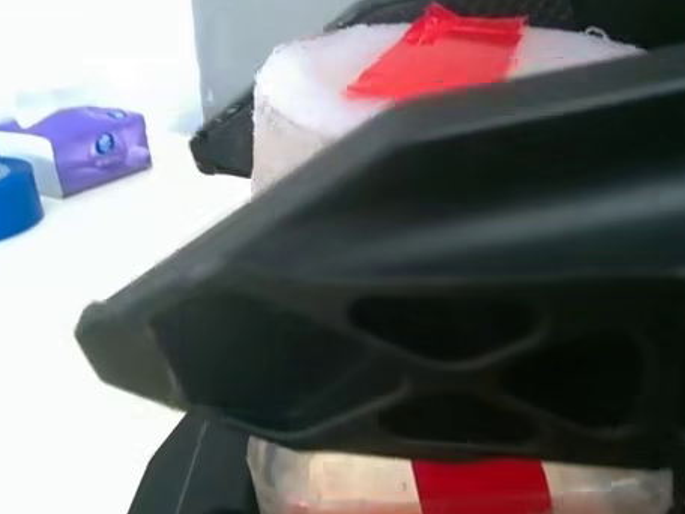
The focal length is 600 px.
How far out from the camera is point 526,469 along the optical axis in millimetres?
57

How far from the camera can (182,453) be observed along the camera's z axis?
0.067 metres

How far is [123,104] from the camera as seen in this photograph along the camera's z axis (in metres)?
0.751

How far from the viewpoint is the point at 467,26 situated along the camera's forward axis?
7.1 cm

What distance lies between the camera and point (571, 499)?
5.6 cm

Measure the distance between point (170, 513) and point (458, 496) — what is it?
2.9 centimetres

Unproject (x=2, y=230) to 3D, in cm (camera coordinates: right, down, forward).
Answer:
(-28.6, -2.2, 51.1)

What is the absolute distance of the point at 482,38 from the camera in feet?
0.225

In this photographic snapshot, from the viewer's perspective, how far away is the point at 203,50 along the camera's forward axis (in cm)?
82.4

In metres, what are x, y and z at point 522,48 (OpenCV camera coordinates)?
(0.020, -0.023, 0.066)

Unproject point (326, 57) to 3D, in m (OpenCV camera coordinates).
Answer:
(-0.002, -0.022, 0.067)

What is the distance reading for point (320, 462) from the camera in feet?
0.195

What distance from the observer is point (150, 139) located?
2.617 feet
